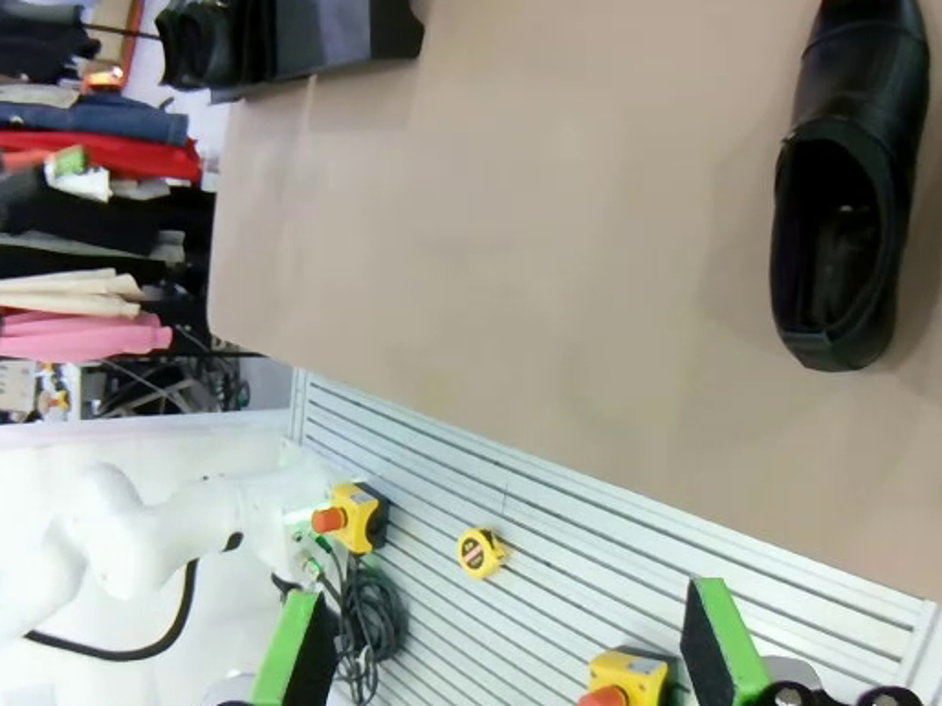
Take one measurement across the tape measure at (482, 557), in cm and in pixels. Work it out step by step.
Real size ≈ 6.2 cm
Edges: (463, 533), (494, 572)
Size in the image = √((494 - 463)² + (572 - 533)²) = 50 px
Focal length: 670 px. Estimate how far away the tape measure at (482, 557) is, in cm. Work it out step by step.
Depth = focal length × real size / size in the image = 670 × 6.2 / 50 = 83.1 cm
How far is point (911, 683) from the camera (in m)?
0.461
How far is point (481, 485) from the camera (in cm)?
81.8
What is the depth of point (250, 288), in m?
0.929
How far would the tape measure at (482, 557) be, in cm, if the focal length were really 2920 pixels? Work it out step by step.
Depth = focal length × real size / size in the image = 2920 × 6.2 / 50 = 362.1 cm
